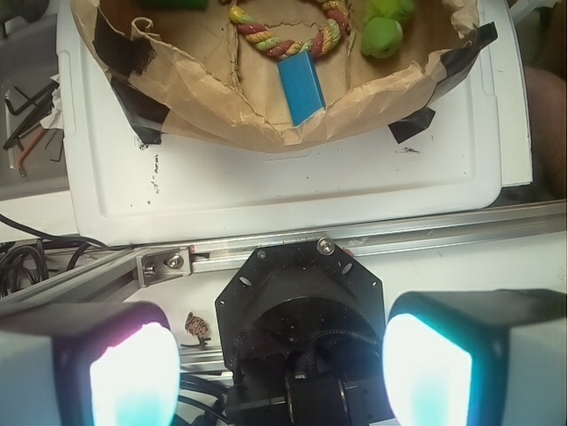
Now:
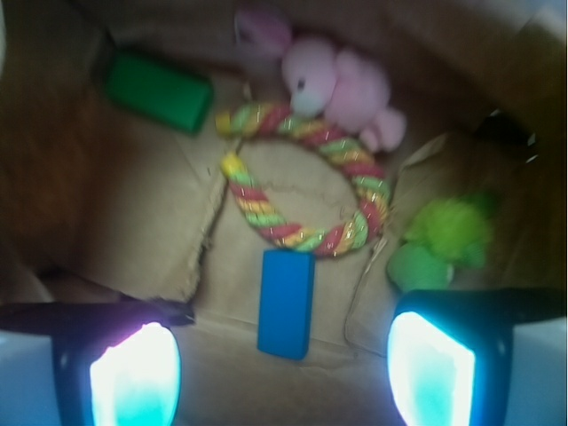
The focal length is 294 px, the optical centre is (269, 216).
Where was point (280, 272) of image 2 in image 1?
[292, 69]
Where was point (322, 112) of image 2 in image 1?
out of view
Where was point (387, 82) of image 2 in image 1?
out of view
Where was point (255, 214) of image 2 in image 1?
[263, 39]
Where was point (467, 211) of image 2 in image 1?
out of view
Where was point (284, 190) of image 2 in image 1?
[276, 25]
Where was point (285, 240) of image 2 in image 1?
[288, 51]
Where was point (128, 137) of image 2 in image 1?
[161, 27]
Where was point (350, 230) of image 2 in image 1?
[327, 29]
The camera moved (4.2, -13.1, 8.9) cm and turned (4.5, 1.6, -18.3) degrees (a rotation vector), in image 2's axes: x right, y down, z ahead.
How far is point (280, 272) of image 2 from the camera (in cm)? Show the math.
In image 1: (292, 69)
Lens distortion: small
With the camera's turn undone = (292, 69) rotated by (-4.5, -1.6, 18.3) degrees = (323, 110)
Shift in y = 110 − 272 = -162 px
Pixels from centre = 110 − 216 = -106 px
Depth = (focal length × move down − pixels from centre × move ahead) ÷ shift = (294 × (-13.1) − (-106) × 8.9) ÷ (-162) = (-3851.4 − (-943.4)) ÷ (-162) = -2908 ÷ (-162) = 18.0 cm
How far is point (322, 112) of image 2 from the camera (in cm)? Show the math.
In image 1: out of view, so can't triangulate
Estimated depth ≈ 17.3 cm
